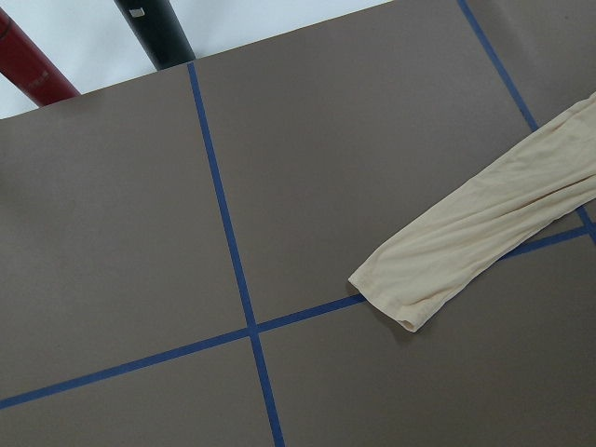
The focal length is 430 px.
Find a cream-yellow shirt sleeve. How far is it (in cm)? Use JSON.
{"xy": [475, 234], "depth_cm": 48.3}
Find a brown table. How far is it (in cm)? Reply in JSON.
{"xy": [113, 234], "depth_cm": 53.7}
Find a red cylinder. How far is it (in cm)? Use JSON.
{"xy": [33, 65], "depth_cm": 60.0}
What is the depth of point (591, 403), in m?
0.422
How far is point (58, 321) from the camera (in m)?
0.510
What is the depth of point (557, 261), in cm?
46.7
